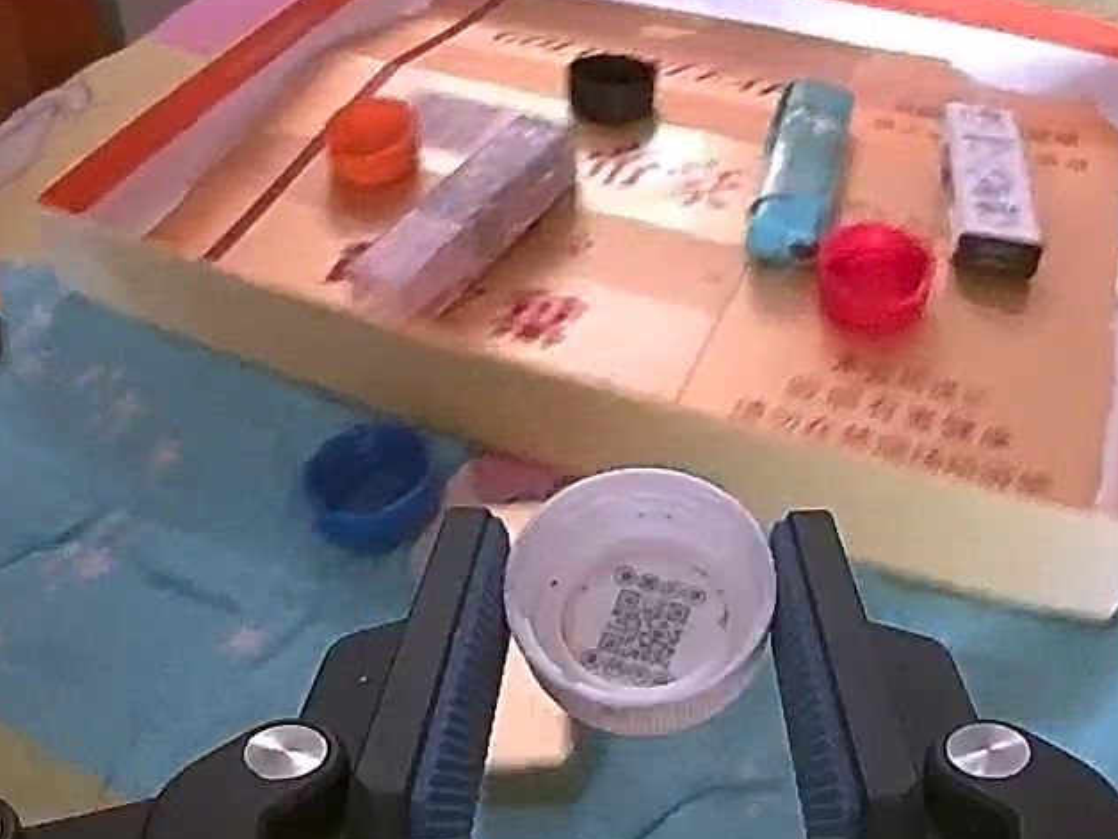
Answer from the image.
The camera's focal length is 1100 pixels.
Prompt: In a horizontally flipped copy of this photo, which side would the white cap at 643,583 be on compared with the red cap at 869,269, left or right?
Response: Right

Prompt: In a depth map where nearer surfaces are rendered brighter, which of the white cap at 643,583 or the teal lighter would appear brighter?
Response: The white cap

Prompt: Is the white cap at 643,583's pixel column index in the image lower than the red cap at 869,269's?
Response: Yes

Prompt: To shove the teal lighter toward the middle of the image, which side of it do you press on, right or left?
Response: Right

